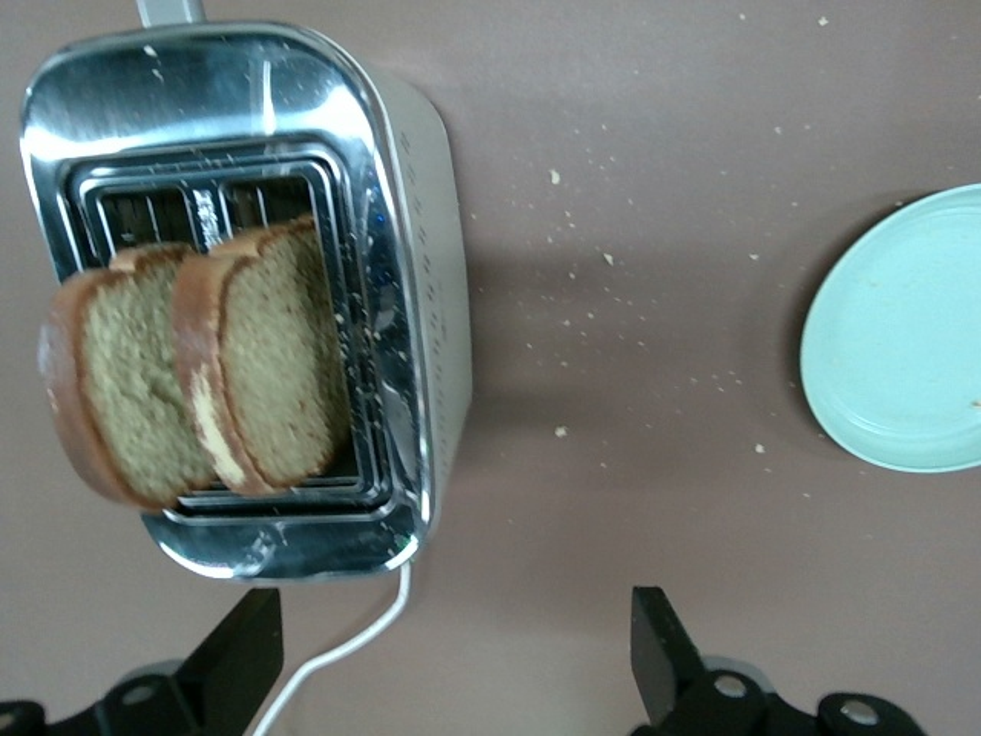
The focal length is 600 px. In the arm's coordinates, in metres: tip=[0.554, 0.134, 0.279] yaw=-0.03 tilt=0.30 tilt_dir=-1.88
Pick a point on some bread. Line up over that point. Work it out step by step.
Bread: at (124, 428)
Spot straight below the gripper: (512, 316)
Offset right in the image ≈ -0.139 m
Offset up in the image ≈ 0.018 m (measured in the arm's xy plane; from this camera angle, the point appears below the landing spot)
Image right, in the arm's axes = (cos(yaw), sin(yaw)) = (cos(-0.03), sin(-0.03)) = (1.000, -0.030)
Image up, in the arm's axes = (-sin(yaw), cos(yaw)) = (0.030, 1.000)
Move = offset right × image right + offset up × image up = -0.139 × (1.000, -0.030) + 0.018 × (0.030, 1.000) = (-0.138, 0.022) m
Goal = tip + move = (0.554, 0.134) + (-0.138, 0.022) = (0.416, 0.156) m
Length of the move = √((-0.138)² + 0.022²) = 0.140 m
Already lined up (within 0.02 m)? 0.140 ≥ 0.02, so no
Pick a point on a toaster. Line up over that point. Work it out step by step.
Toaster: at (195, 134)
Spot straight below the gripper: (512, 316)
Offset right in the image ≈ -0.110 m
Offset up in the image ≈ 0.124 m
Image right, in the arm's axes = (cos(yaw), sin(yaw)) = (cos(-0.03), sin(-0.03)) = (1.000, -0.030)
Image up, in the arm's axes = (-sin(yaw), cos(yaw)) = (0.030, 1.000)
Move = offset right × image right + offset up × image up = -0.110 × (1.000, -0.030) + 0.124 × (0.030, 1.000) = (-0.106, 0.127) m
Goal = tip + move = (0.554, 0.134) + (-0.106, 0.127) = (0.448, 0.261) m
Length of the move = √((-0.106)² + 0.127²) = 0.165 m
Already lined up (within 0.02 m)? 0.165 ≥ 0.02, so no
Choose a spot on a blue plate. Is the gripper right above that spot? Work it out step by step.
Blue plate: at (891, 351)
Spot straight below the gripper: (512, 316)
Offset right in the image ≈ 0.265 m
Offset up in the image ≈ -0.023 m
Image right, in the arm's axes = (cos(yaw), sin(yaw)) = (cos(-0.03), sin(-0.03)) = (1.000, -0.030)
Image up, in the arm's axes = (-sin(yaw), cos(yaw)) = (0.030, 1.000)
Move = offset right × image right + offset up × image up = 0.265 × (1.000, -0.030) + (-0.023) × (0.030, 1.000) = (0.264, -0.031) m
Goal = tip + move = (0.554, 0.134) + (0.264, -0.031) = (0.818, 0.103) m
Length of the move = √(0.264² + (-0.031)²) = 0.266 m
Lined up (within 0.02 m)? 0.266 ≥ 0.02, so no
